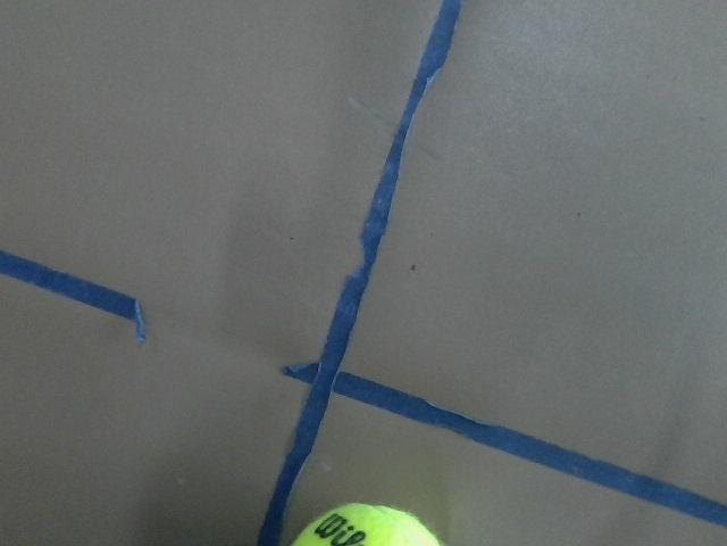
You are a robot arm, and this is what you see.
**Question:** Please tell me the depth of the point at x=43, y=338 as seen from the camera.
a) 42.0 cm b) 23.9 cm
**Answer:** b

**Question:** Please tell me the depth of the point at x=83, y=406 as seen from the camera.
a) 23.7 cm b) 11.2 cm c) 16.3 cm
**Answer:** a

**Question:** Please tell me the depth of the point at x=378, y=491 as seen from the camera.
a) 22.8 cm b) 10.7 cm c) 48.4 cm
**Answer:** a

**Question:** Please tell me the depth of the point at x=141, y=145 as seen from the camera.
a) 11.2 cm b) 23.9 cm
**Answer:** b

